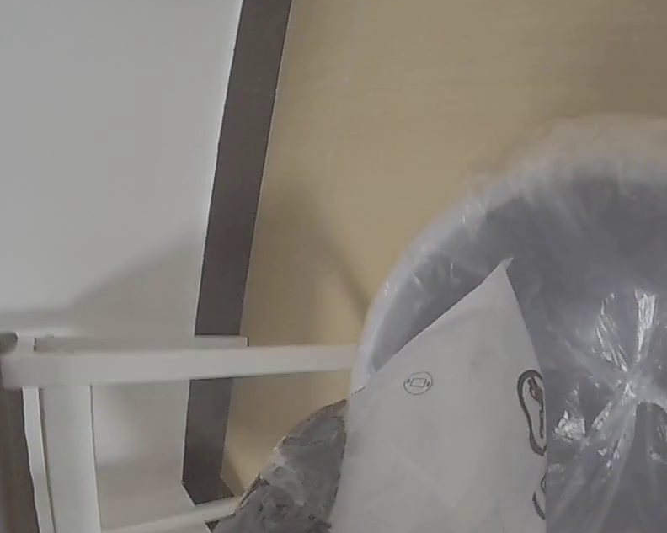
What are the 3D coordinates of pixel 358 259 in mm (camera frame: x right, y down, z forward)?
(34, -10, 595)

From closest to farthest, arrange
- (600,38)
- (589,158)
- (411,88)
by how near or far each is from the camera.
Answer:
(589,158), (600,38), (411,88)

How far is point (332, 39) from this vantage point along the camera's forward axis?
26.58 inches

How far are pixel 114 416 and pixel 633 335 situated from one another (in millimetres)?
780

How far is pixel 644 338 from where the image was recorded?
0.210 m

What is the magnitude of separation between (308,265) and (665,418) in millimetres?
531

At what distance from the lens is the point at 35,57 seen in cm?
54.4

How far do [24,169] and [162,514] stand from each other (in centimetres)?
65.3

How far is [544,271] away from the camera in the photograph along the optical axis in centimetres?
20.2

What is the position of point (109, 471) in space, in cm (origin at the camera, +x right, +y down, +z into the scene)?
(-42.9, 38.0, 70.1)

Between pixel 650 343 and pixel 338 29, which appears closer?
pixel 650 343

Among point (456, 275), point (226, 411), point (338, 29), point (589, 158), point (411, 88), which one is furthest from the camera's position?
point (226, 411)

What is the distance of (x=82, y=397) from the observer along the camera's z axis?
29.9 centimetres

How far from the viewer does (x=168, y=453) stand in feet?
2.544

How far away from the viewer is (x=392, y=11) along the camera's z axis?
57.5 cm

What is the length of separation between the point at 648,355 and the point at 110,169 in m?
0.714

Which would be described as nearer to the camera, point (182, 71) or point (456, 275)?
point (456, 275)

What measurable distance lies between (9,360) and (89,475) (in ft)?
0.375

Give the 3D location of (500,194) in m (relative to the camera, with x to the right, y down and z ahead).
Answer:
(0.067, -0.030, 0.174)

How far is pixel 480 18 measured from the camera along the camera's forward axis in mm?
466

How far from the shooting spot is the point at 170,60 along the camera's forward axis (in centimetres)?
67.7

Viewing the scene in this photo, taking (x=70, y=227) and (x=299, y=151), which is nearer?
(x=70, y=227)

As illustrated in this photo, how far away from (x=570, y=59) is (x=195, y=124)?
568 mm
